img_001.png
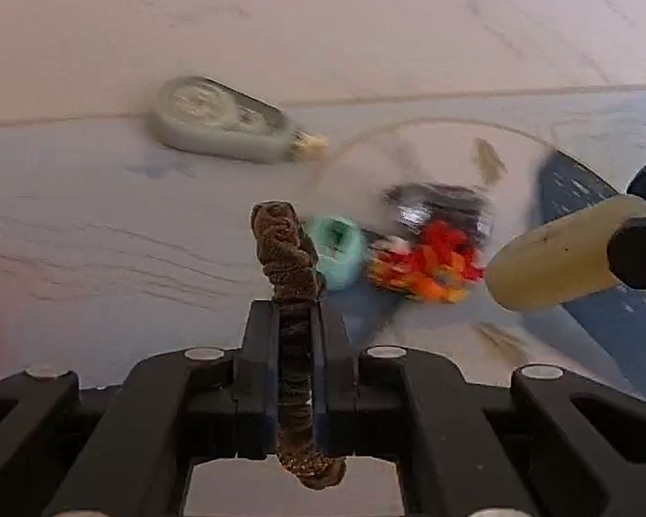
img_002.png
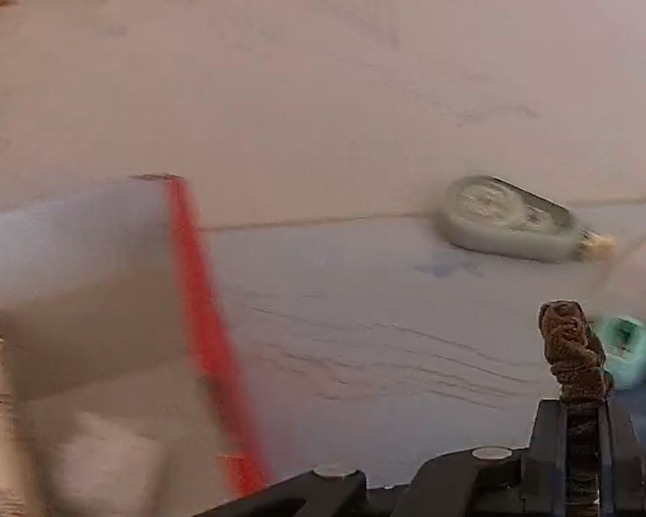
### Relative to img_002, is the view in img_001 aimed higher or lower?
lower

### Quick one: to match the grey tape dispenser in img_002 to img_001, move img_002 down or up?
up

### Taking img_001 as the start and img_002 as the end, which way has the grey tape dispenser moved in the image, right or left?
right

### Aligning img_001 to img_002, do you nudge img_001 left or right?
right

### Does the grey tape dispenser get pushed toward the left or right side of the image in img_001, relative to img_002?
left

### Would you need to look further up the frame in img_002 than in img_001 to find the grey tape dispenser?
no

